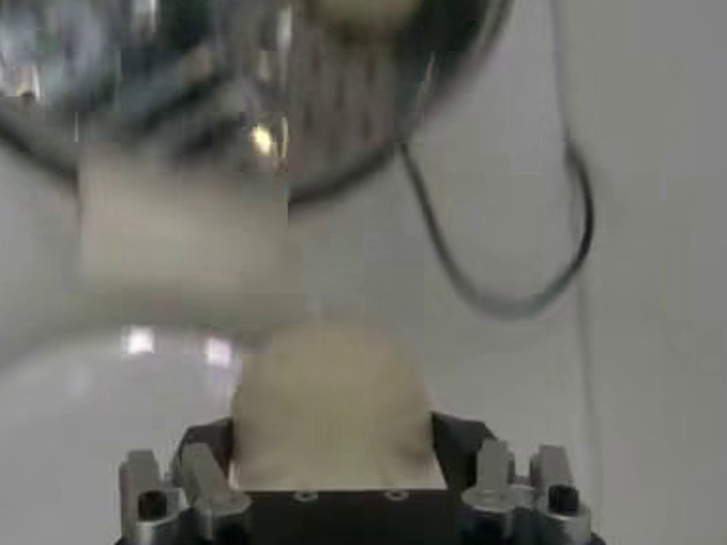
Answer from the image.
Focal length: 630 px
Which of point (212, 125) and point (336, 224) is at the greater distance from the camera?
Point (336, 224).
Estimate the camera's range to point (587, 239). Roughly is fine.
Approx. 21 inches.
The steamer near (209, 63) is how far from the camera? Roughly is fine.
Approx. 13 inches.
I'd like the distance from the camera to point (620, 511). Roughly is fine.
Approx. 20 inches.
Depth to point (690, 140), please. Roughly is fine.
Approx. 24 inches.
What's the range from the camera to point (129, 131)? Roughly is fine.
Approx. 12 inches.
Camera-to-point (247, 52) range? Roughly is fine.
Approx. 13 inches.
